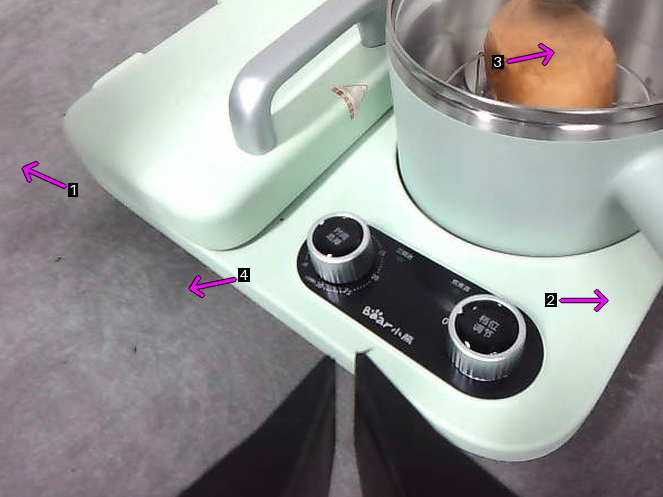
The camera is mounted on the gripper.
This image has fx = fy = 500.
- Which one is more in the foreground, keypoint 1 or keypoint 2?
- Keypoint 2.
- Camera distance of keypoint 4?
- 13.8 inches.
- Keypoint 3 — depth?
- 8.6 inches.
